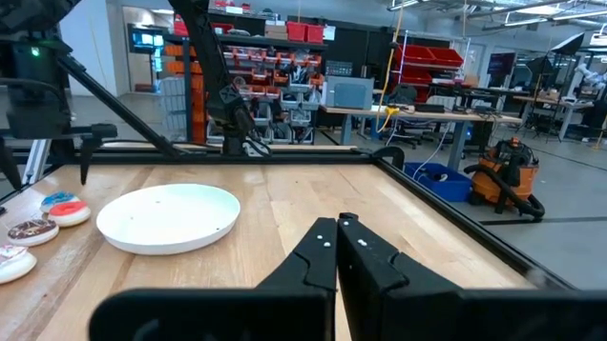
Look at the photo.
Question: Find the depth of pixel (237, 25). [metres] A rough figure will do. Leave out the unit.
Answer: 2.4

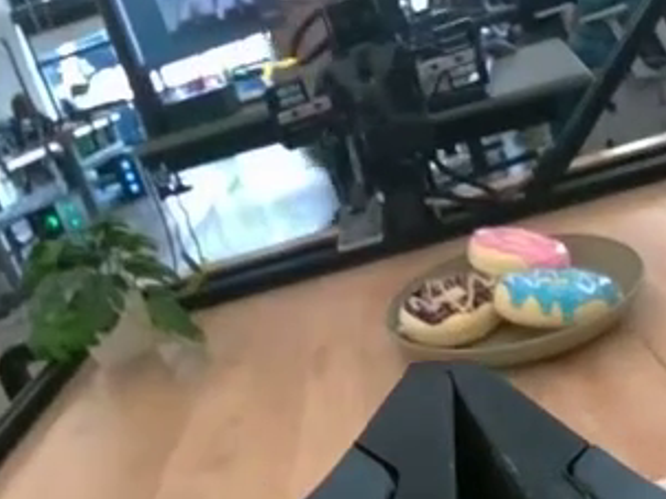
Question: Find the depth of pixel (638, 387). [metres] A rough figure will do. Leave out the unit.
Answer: 0.4

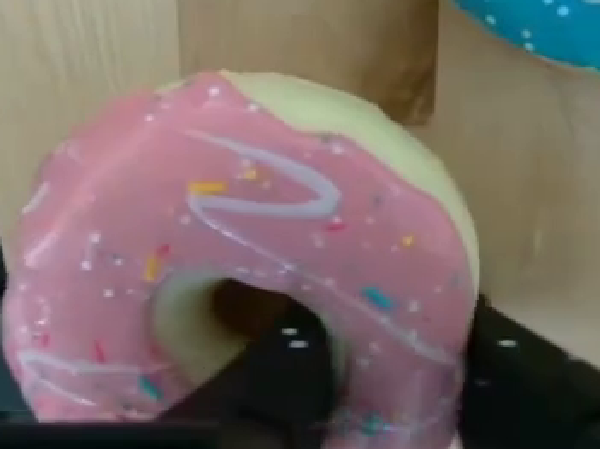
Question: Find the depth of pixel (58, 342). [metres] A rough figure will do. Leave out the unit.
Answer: 0.1

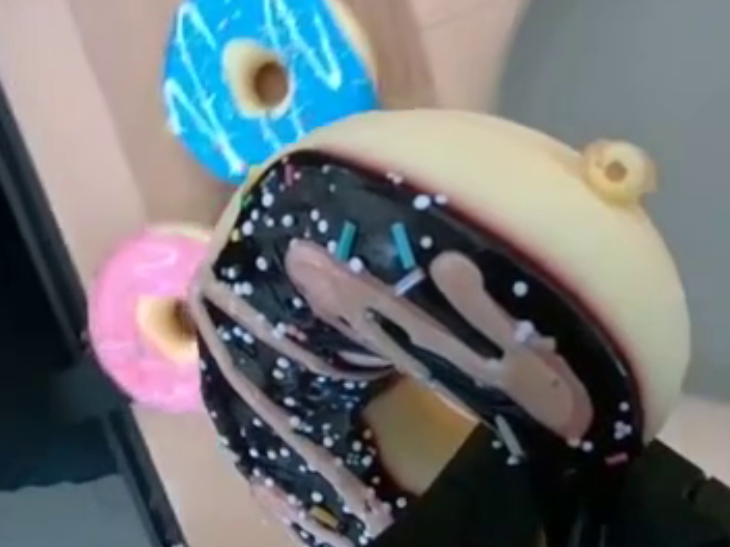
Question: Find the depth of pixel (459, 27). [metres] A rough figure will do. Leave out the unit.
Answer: 0.3

